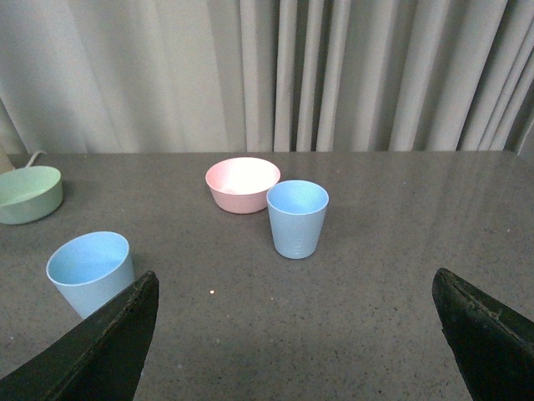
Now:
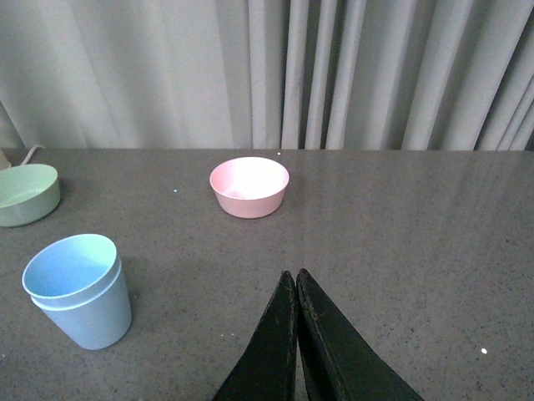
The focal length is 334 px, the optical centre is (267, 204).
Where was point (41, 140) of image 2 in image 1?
[43, 146]
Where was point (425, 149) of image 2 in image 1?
[410, 149]
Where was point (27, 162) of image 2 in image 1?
[30, 165]
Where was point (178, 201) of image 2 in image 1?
[175, 199]
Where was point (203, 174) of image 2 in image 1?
[198, 174]
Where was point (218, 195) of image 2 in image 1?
[213, 192]
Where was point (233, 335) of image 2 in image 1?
[228, 316]
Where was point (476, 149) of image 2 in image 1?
[458, 149]
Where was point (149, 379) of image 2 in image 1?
[150, 356]
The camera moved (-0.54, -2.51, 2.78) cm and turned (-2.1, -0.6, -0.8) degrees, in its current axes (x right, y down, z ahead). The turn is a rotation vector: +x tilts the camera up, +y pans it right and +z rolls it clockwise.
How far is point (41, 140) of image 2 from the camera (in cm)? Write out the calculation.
Match in image 1: (43, 146)
Lens distortion: small
Corrected for the turn = (43, 146) rotated by (2.1, 0.6, 0.8) degrees = (47, 131)
Disparity in y = 131 - 140 = -9 px, too small to triangulate
Estimated depth ≈ 69.2 cm
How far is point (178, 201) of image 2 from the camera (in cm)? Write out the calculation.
Match in image 1: (175, 199)
Lens distortion: small
Corrected for the turn = (175, 199) rotated by (2.1, 0.6, 0.8) degrees = (179, 186)
Disparity in y = 186 - 201 = -15 px
Pixels from centre = 186 - 204 = -18 px
Depth = (focal length × move down - pixels from centre × move ahead) / disparity = (334 × (-2.51) - (-18) × 2.78) / (-15) = (-838.34 - (-50.04)) / (-15) = -788.3 / (-15) = 52.6 cm
